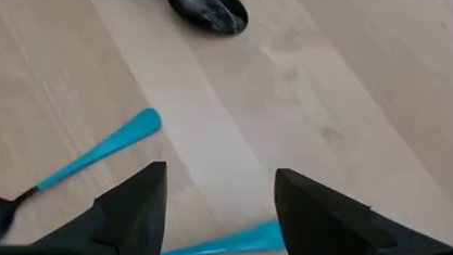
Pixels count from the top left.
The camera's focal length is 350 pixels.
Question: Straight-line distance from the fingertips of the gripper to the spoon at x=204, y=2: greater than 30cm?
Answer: nope

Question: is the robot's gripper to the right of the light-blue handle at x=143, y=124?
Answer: yep

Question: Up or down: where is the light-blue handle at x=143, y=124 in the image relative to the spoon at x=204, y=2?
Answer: down

